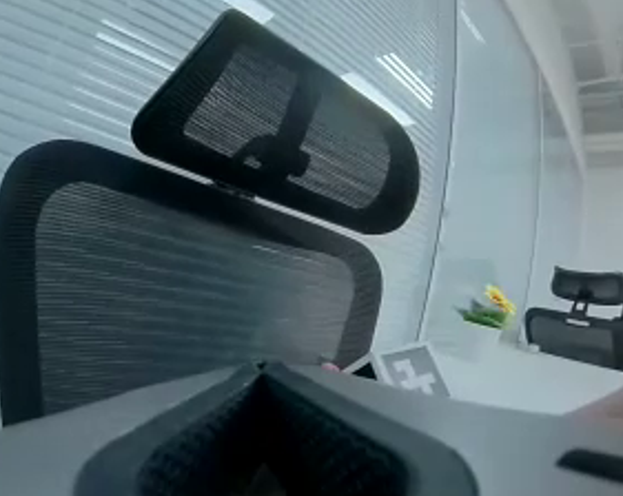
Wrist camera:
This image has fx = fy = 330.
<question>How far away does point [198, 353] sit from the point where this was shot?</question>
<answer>About 0.365 metres.</answer>
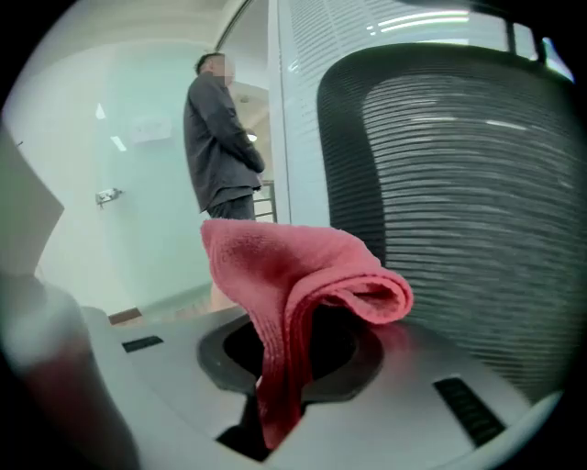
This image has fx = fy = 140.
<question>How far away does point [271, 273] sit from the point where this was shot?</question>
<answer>About 0.073 metres.</answer>
